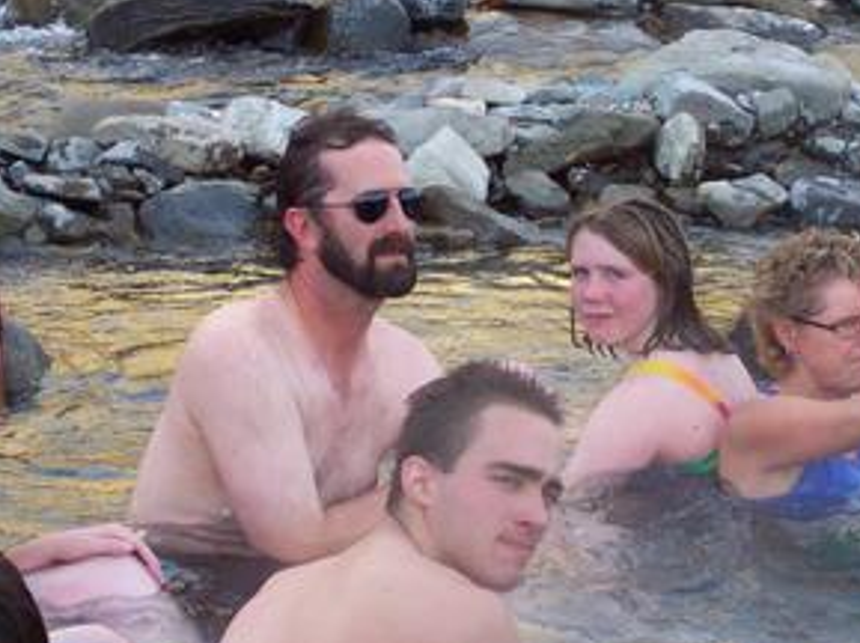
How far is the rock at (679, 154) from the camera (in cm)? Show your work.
Edge pixels: (679, 112), (679, 187)
Actual span ≈ 33.7 cm
Span in the image = 187 - 112 = 75 px
Focal length ≈ 2600 px
Distance = focal length · actual span / span in the image = 2600 · 33.7 / 75 = 1168.3 cm
